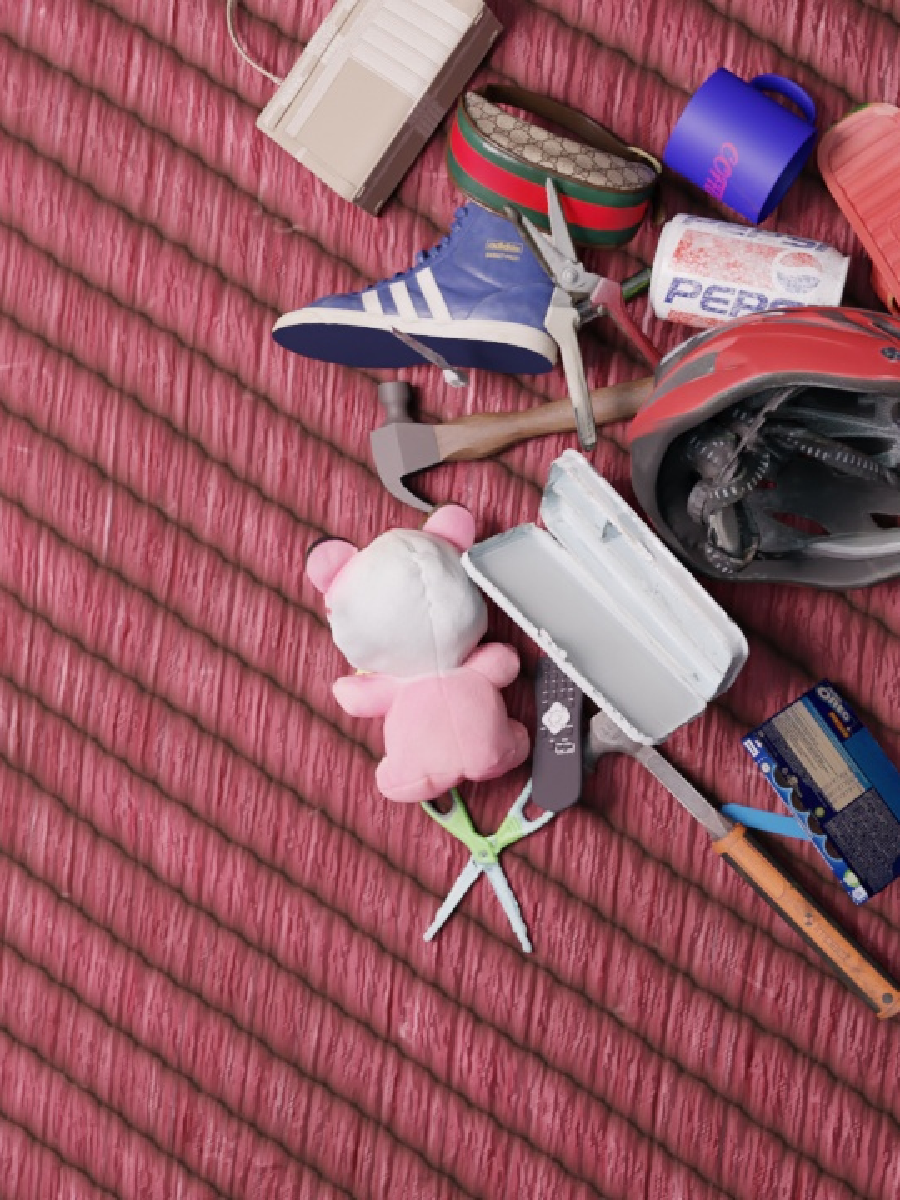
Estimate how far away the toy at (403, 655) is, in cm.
114.4
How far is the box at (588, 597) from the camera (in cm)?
111.0
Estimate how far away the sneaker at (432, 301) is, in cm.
115.4
